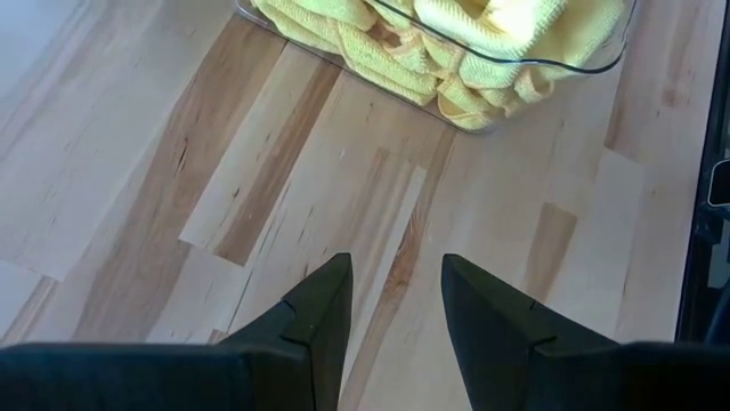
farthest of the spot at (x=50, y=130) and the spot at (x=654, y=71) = spot at (x=654, y=71)
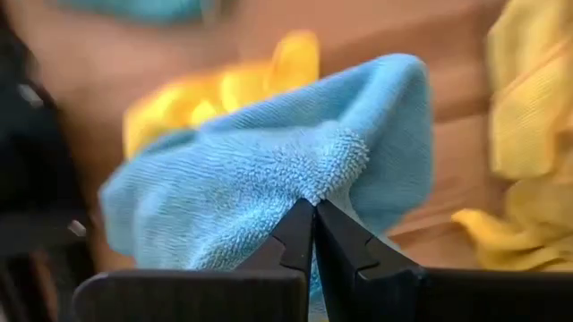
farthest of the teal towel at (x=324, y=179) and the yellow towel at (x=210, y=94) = yellow towel
